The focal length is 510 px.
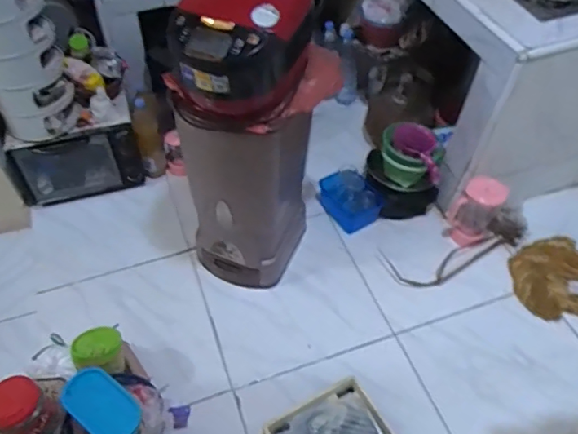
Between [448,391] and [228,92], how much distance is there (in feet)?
3.384

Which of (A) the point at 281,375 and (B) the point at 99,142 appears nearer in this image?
(A) the point at 281,375

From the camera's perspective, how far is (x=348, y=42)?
6.672ft

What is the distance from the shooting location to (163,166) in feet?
6.287

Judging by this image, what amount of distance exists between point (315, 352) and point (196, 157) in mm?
665

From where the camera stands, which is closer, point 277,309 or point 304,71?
point 304,71

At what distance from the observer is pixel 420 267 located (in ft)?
5.544

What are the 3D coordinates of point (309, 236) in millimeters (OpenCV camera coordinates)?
(68, 67, 1751)

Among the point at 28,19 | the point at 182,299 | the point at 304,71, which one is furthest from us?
the point at 182,299

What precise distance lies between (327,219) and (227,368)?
61.4 cm

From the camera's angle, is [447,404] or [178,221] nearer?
[447,404]

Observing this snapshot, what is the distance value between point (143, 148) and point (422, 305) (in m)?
1.075

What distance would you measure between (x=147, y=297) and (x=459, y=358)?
0.971 meters

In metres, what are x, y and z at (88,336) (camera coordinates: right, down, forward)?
(-0.515, 0.306, 1.295)

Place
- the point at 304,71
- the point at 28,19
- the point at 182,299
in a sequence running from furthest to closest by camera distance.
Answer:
the point at 182,299, the point at 28,19, the point at 304,71

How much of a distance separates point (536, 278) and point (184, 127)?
1188mm

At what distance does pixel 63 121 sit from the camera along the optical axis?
5.235 feet

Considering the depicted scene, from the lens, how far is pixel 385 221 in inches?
70.18

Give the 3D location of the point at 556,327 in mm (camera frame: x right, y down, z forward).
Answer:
(789, 326, 1567)

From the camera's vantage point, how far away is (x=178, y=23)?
3.360 ft

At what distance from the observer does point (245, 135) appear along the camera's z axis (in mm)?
1209

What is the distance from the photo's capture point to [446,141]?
5.866 ft

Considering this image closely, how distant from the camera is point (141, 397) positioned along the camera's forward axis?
105.9 centimetres
